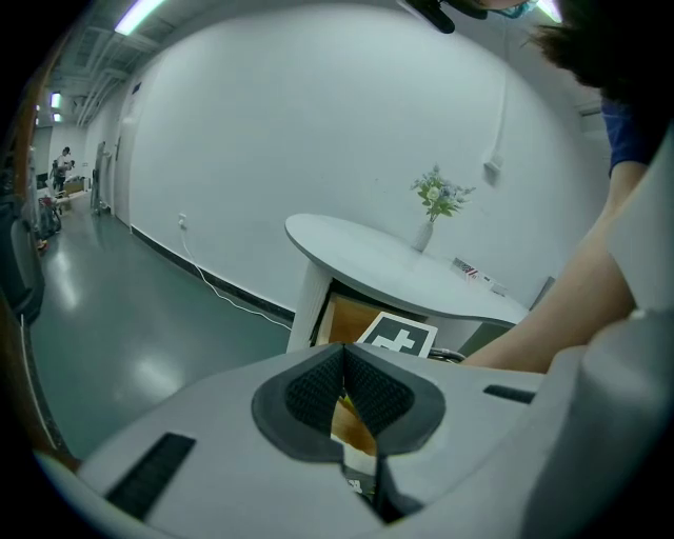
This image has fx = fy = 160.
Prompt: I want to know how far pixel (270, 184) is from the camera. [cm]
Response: 72.7 cm.

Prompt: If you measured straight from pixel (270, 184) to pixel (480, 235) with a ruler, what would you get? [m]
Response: 1.139 m.

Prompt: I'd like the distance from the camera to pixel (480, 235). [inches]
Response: 26.6 in.

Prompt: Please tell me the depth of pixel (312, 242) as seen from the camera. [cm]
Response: 26.2 cm.

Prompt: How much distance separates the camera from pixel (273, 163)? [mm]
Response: 686 mm.

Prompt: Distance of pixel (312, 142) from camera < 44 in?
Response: Yes.

